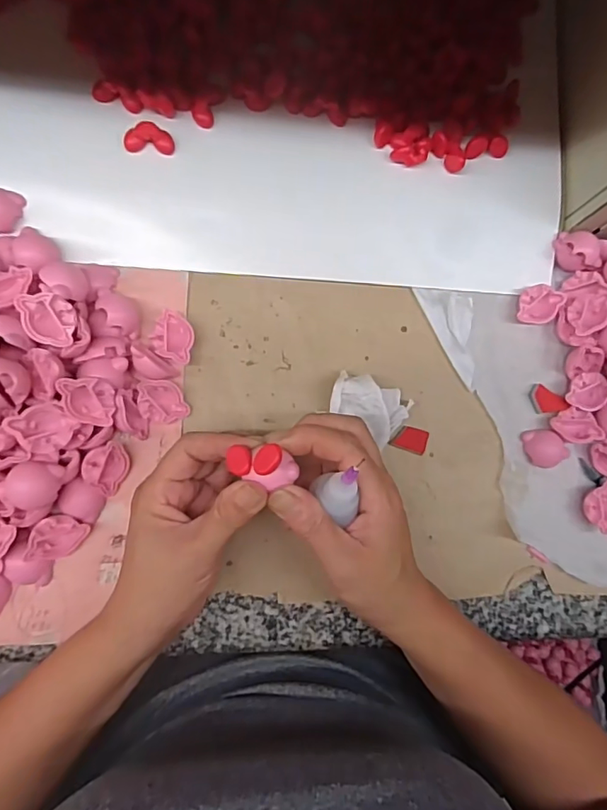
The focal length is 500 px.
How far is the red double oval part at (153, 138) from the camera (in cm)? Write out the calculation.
Edges: (123, 137), (174, 142)
True size ≈ 3.5 cm
Size in the image = √((174 − 123)² + (142 − 137)²) = 51 px
Depth = focal length × true size ÷ size in the image = 500 × 3.5 ÷ 51 = 34.3 cm
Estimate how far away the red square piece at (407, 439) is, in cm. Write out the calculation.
Edges: (391, 438), (426, 449)
True size ≈ 2.6 cm
Size in the image = √((426 − 391)² + (449 − 438)²) = 37 px
Depth = focal length × true size ÷ size in the image = 500 × 2.6 ÷ 37 = 35.1 cm
